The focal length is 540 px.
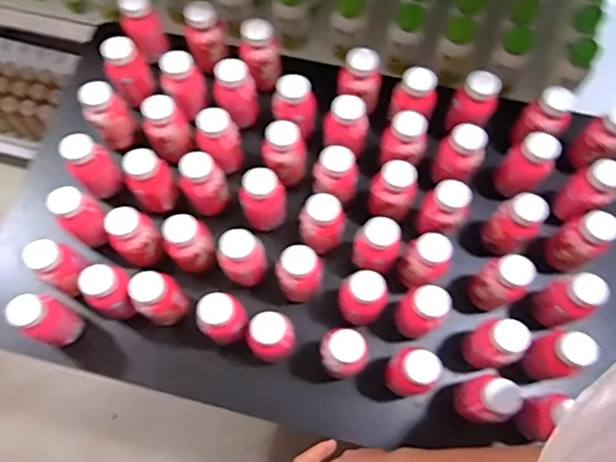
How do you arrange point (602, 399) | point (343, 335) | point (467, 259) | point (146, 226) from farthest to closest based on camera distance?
point (467, 259)
point (146, 226)
point (343, 335)
point (602, 399)

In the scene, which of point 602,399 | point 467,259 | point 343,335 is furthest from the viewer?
point 467,259

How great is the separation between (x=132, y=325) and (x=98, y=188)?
0.702ft

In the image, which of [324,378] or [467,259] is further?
[467,259]

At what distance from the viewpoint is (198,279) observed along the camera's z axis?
0.800 meters

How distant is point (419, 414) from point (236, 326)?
11.55 inches

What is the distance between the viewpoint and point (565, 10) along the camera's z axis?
937 mm

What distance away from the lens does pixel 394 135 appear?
2.552 ft

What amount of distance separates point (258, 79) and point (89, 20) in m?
0.414

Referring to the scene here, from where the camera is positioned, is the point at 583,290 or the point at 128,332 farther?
the point at 128,332

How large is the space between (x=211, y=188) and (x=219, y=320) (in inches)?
7.91

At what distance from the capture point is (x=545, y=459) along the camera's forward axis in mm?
486

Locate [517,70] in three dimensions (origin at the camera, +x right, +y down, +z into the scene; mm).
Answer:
(344, -263, 895)

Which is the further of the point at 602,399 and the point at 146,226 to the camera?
the point at 146,226

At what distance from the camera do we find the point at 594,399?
48.4 cm

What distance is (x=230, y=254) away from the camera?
697 millimetres

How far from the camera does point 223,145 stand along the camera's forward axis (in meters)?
0.783

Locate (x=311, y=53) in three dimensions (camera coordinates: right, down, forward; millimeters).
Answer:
(5, -315, 954)

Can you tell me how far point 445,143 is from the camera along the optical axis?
0.778 m

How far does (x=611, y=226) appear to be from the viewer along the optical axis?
713mm

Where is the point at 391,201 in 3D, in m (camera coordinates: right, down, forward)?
(0.117, -0.041, 0.763)

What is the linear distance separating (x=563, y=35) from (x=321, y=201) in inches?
21.58

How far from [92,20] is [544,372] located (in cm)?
99.3
